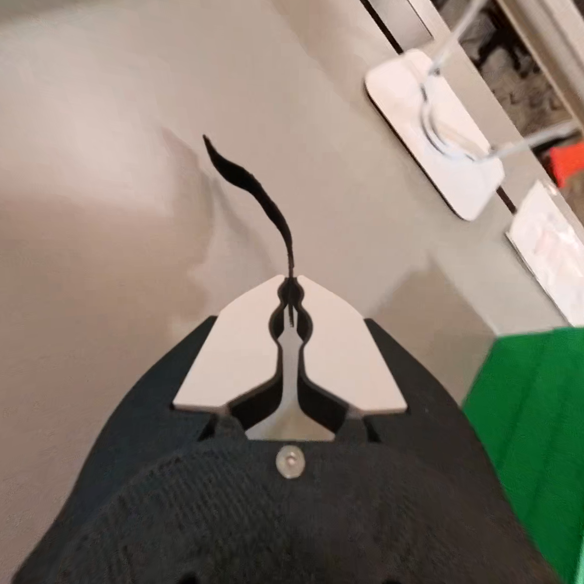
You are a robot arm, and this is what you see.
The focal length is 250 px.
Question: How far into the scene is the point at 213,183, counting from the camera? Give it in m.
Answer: I'd estimate 0.197 m.

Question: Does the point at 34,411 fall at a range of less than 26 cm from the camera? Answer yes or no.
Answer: yes

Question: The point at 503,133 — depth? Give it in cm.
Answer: Approximately 40.5 cm.

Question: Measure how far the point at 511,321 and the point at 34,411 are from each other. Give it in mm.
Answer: Best guess: 457 mm.

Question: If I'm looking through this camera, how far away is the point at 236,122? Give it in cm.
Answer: 21.7 cm.

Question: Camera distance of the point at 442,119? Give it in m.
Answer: Around 0.324 m.

